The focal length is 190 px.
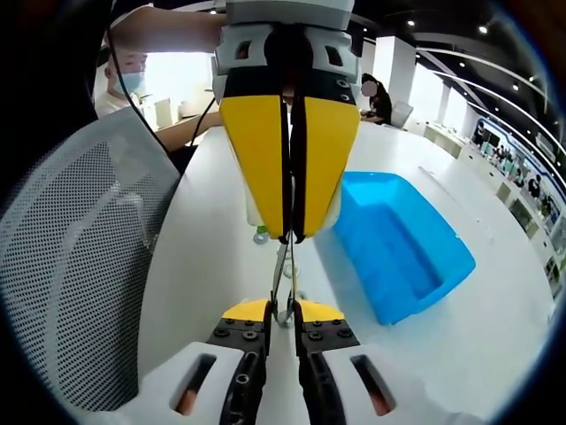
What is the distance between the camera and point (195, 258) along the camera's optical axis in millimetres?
166

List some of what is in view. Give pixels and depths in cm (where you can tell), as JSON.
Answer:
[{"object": "thin metal tweezers", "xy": [279, 268]}, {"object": "small washer", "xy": [258, 237], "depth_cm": 19.3}]

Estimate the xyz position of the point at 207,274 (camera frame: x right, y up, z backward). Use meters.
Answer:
(-0.070, -0.052, -0.155)

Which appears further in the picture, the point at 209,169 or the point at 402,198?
the point at 209,169

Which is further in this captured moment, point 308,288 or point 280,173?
point 308,288

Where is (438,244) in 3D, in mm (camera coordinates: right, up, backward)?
(175, -32, -160)

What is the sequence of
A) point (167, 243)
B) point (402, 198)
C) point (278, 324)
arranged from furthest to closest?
1. point (402, 198)
2. point (167, 243)
3. point (278, 324)

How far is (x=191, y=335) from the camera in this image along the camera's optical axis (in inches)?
4.36

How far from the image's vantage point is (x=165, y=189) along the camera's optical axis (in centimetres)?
24.8

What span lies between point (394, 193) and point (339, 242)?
0.381 feet

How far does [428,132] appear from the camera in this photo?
206.8cm

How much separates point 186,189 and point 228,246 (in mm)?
137

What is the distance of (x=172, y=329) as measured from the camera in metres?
0.11

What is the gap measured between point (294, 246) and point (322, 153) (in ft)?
0.46

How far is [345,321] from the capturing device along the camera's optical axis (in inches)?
3.15

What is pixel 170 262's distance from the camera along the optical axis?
6.23 inches

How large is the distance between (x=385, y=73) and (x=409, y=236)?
4.35 meters

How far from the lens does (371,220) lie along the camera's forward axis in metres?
0.22
